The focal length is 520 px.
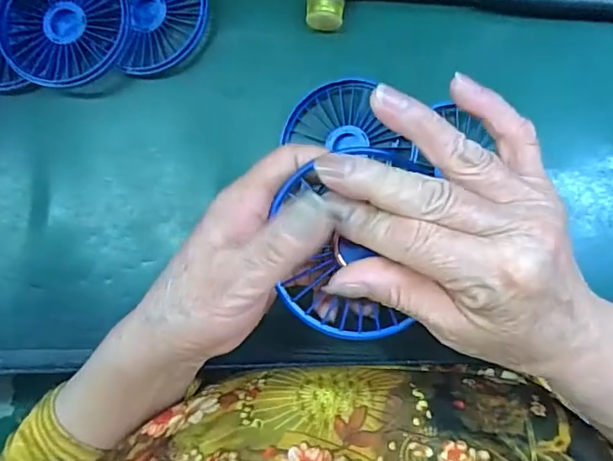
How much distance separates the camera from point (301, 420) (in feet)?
0.844

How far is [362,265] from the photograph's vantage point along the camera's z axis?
0.220m

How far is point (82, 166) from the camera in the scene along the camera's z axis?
1.178 feet

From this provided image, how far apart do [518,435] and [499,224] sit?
10.4 cm

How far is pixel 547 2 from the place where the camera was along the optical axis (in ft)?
1.070

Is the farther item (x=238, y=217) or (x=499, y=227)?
(x=238, y=217)

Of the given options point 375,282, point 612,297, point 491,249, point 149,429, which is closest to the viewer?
point 491,249

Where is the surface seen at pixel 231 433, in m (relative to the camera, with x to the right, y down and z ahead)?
(-0.036, 0.096, 0.249)

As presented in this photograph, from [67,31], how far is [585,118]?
35.1 cm

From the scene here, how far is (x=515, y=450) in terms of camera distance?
0.232m

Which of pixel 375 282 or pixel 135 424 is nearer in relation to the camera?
pixel 375 282

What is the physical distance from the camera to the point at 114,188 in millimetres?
356

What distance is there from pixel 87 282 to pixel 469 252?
0.262 m

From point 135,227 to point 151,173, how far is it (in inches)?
1.50

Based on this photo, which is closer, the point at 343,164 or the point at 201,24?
the point at 343,164

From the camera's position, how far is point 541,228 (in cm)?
20.0

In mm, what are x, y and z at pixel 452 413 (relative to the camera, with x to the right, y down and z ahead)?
(69, 86, 248)

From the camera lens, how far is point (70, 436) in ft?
0.910

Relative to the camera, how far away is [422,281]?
0.220 m

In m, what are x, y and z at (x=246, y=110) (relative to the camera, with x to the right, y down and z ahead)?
(-0.041, -0.081, 0.348)

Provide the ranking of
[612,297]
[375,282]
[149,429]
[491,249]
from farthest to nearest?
[612,297] → [149,429] → [375,282] → [491,249]

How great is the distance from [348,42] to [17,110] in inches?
9.32

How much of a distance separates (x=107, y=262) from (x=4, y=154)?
10.9cm
